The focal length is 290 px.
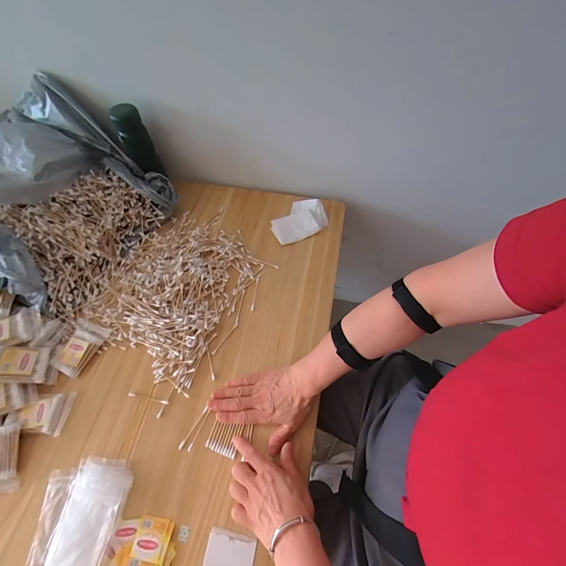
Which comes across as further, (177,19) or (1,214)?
(1,214)

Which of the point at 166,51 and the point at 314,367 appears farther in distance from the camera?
the point at 166,51

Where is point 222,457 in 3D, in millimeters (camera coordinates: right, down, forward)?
(-87, 252, 422)

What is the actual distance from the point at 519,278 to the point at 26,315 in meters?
0.68

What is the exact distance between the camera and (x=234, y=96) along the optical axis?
0.49 m

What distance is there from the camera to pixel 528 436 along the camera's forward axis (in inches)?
6.85

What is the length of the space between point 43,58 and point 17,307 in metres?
0.48

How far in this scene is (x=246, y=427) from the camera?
1.438 feet

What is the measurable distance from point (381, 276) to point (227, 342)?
0.52 meters

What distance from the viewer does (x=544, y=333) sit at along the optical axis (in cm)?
19.2

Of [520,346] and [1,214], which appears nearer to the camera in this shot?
[520,346]

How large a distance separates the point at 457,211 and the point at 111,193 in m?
0.70

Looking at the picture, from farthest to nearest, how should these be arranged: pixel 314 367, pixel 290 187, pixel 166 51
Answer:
pixel 290 187 > pixel 166 51 > pixel 314 367

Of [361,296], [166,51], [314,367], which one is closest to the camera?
[314,367]

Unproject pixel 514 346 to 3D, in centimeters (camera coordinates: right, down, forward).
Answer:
(16.8, 4.6, 21.2)

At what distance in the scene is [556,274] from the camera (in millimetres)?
210

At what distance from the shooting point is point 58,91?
0.55 m

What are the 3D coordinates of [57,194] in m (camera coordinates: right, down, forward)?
(-0.428, -0.167, 0.555)

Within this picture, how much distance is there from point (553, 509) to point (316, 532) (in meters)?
0.25

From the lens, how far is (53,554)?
0.36m

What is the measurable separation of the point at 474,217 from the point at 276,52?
483mm

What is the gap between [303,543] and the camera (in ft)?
1.01

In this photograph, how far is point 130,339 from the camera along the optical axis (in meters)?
0.50
